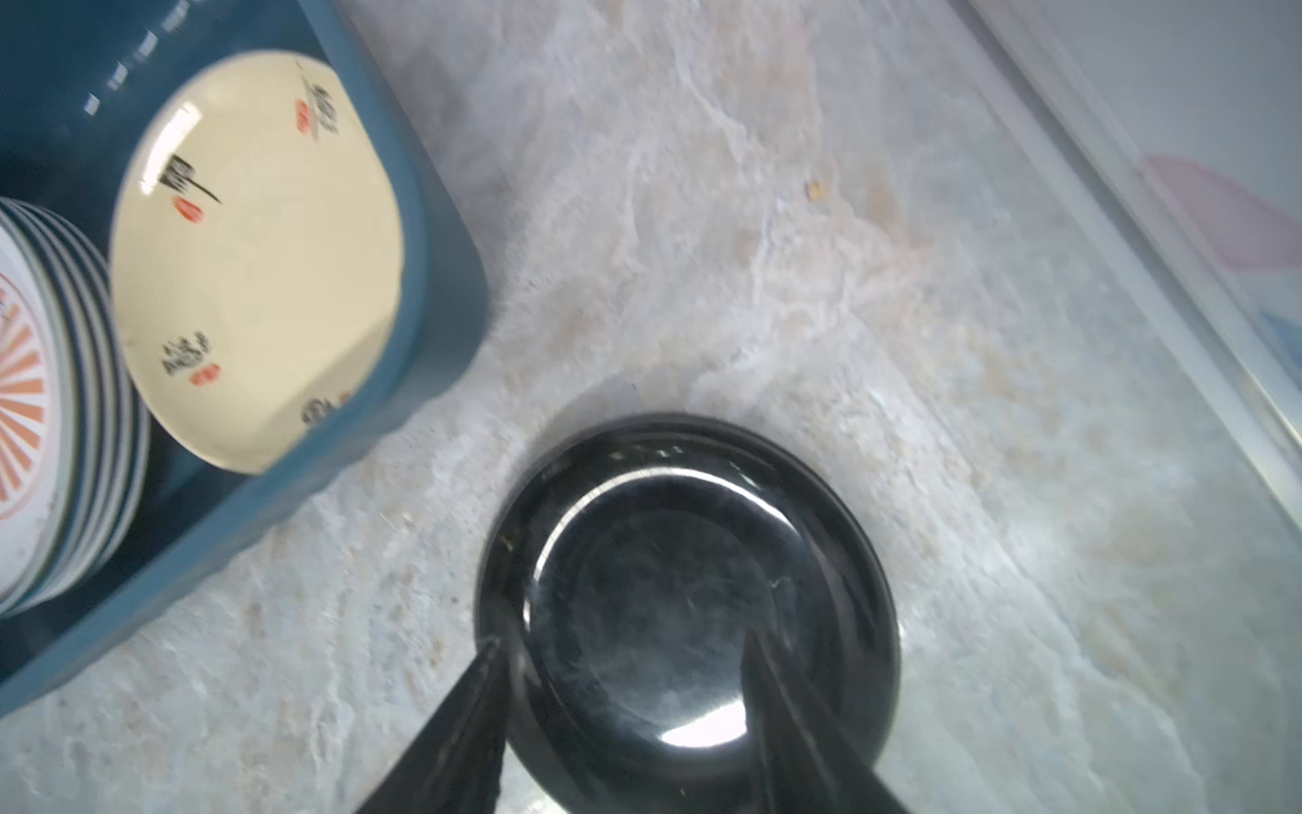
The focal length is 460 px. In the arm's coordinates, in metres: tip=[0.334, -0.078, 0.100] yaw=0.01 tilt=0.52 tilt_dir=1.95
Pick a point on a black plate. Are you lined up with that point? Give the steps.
Black plate: at (677, 599)
Where the gripper would land: (669, 550)
Offset right in the image ≈ 0.003 m
Offset up in the image ≈ -0.018 m
Image right, in the arm's axes = (cos(yaw), sin(yaw)) = (cos(0.01), sin(0.01)) = (1.000, 0.010)
Image up, in the arm's axes = (-sin(yaw), cos(yaw)) = (-0.010, 1.000)
Move = offset right × image right + offset up × image up = 0.003 × (1.000, 0.010) + (-0.018) × (-0.010, 1.000) = (0.003, -0.018) m
New position = tip + move = (0.334, -0.078) + (0.003, -0.018) = (0.337, -0.096) m
Length of the move = √(0.003² + (-0.018)²) = 0.018 m
Lined up (within 0.02 m)? 0.018 < 0.02, so yes
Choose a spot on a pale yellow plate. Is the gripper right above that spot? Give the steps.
Pale yellow plate: at (253, 260)
Where the gripper would land: (669, 550)
Offset right in the image ≈ -0.183 m
Offset up in the image ≈ 0.112 m
Image right, in the arm's axes = (cos(yaw), sin(yaw)) = (cos(0.01), sin(0.01)) = (1.000, 0.010)
Image up, in the arm's axes = (-sin(yaw), cos(yaw)) = (-0.010, 1.000)
Move = offset right × image right + offset up × image up = -0.183 × (1.000, 0.010) + 0.112 × (-0.010, 1.000) = (-0.184, 0.110) m
New position = tip + move = (0.334, -0.078) + (-0.184, 0.110) = (0.150, 0.032) m
Length of the move = √((-0.184)² + 0.110²) = 0.214 m
Lined up (within 0.02 m)? 0.214 ≥ 0.02, so no
